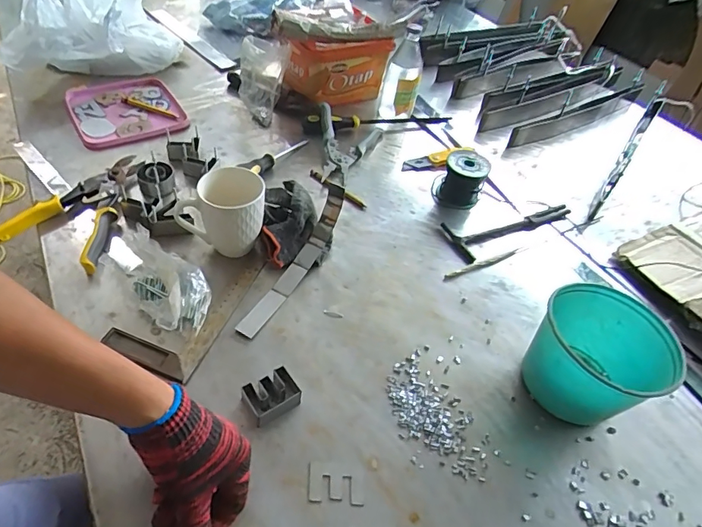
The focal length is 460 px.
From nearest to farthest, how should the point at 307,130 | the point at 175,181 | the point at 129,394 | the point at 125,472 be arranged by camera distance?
1. the point at 129,394
2. the point at 125,472
3. the point at 175,181
4. the point at 307,130

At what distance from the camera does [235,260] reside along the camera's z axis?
643 millimetres

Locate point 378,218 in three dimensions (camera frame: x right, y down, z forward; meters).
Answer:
(0.042, -0.071, 0.742)

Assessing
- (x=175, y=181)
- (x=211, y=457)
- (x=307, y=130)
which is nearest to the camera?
(x=211, y=457)

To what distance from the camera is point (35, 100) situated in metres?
0.800

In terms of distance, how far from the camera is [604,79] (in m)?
1.100

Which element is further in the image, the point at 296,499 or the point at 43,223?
the point at 43,223

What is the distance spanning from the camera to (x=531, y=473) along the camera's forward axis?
1.625 feet

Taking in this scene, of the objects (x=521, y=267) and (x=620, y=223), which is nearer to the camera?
(x=521, y=267)

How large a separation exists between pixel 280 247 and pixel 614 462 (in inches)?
17.81

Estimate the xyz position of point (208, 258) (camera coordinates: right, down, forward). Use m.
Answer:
(-0.199, -0.007, 0.630)

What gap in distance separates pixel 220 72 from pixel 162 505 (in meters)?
0.864

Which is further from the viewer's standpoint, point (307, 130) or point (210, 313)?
point (307, 130)

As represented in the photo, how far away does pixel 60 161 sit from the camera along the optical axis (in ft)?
2.299

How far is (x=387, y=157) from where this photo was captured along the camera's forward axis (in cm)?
85.7

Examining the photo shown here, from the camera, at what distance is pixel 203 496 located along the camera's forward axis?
380 mm

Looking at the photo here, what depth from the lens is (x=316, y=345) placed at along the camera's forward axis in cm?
55.8

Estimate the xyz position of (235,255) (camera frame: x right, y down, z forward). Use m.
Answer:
(-0.162, -0.011, 0.632)

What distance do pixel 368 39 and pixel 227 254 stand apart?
522 millimetres

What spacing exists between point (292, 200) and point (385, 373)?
27.0 centimetres

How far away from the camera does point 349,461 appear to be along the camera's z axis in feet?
1.551

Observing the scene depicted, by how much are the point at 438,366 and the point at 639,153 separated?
2.203 feet

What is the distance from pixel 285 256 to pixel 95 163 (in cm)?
37.1
